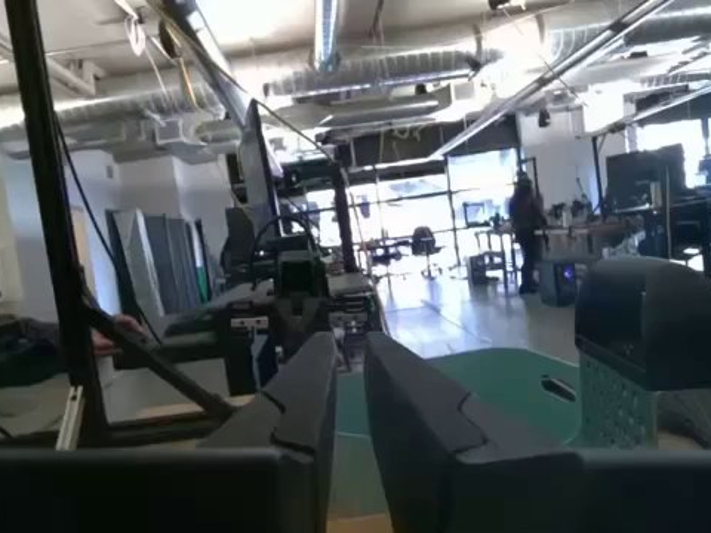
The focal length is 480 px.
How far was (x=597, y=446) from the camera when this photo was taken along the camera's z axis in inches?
15.18

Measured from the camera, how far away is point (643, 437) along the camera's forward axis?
31.8 centimetres

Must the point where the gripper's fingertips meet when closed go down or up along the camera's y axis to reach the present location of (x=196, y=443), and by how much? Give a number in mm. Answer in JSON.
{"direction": "down", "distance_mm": 243}

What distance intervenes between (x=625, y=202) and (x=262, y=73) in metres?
3.317

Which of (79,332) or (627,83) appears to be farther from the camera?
(627,83)

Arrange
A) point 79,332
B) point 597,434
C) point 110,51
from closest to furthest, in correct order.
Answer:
point 597,434 → point 79,332 → point 110,51

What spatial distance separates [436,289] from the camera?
5.510 m

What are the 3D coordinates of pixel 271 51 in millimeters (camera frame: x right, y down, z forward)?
(-772, -1975, 4315)

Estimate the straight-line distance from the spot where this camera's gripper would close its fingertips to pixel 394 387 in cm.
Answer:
2.7

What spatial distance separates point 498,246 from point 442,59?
2.097 m

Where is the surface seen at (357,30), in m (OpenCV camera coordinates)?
(0.011, -2.080, 4.217)

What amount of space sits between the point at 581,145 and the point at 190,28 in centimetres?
428.0

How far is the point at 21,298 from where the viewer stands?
4651 mm

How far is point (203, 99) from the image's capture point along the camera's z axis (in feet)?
14.511

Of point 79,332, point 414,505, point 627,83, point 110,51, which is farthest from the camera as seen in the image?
point 627,83

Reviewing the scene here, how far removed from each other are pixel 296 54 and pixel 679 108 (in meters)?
4.129

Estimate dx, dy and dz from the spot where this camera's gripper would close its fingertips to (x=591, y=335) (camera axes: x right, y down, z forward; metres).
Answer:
(0.180, 0.034, 0.274)

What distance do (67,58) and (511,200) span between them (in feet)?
15.182

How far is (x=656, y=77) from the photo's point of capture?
17.913ft

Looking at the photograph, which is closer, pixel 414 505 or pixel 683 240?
pixel 414 505

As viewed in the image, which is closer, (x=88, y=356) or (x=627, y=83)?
(x=88, y=356)

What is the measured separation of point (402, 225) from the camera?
554.6 cm

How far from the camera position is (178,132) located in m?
5.163

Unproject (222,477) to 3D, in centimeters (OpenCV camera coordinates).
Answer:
(-0.9, 1.5, 3.3)

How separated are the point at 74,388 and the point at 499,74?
5.170m

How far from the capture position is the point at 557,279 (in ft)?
15.935

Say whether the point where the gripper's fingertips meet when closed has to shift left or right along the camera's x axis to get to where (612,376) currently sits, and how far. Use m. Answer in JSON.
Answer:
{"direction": "right", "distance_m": 0.180}
